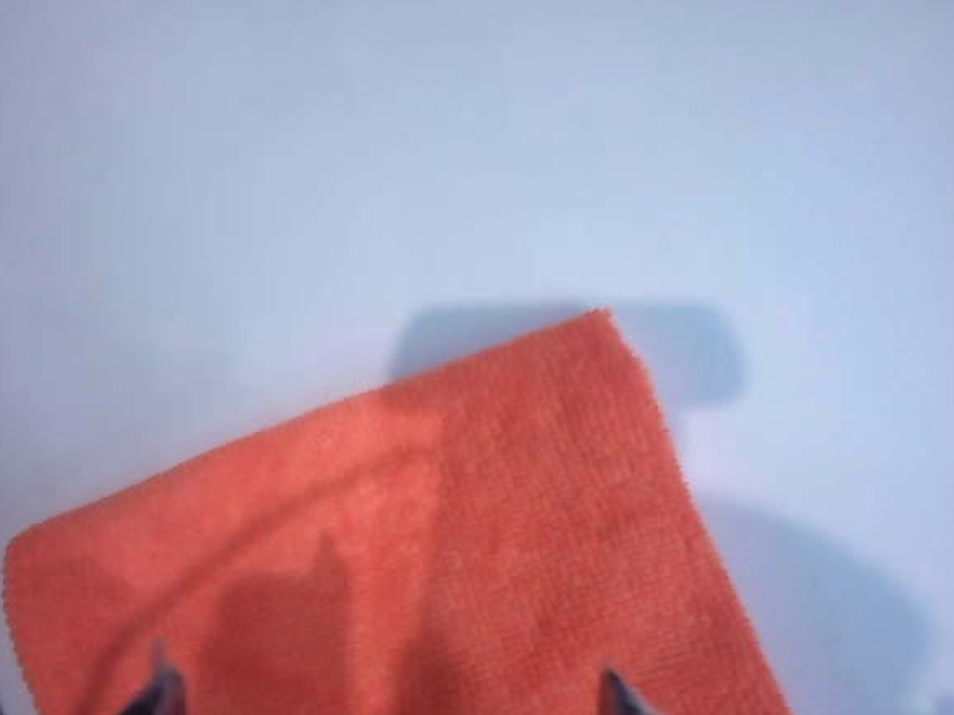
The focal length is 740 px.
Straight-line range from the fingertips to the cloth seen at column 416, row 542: 77 mm.
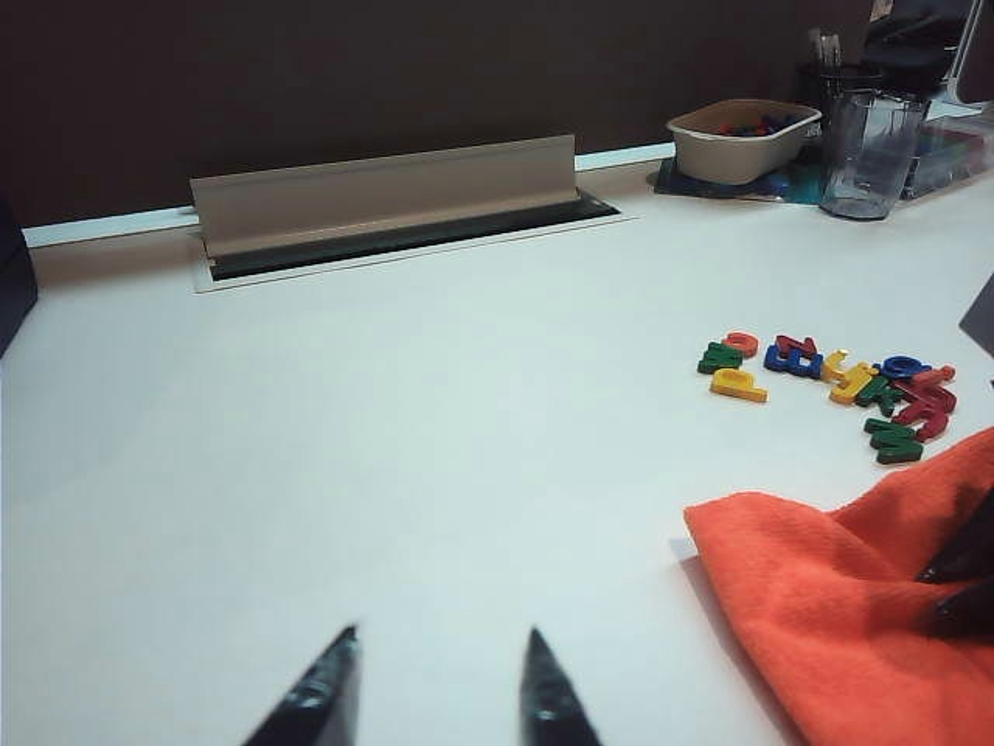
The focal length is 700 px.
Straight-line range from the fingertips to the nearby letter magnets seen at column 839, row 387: 379 mm.
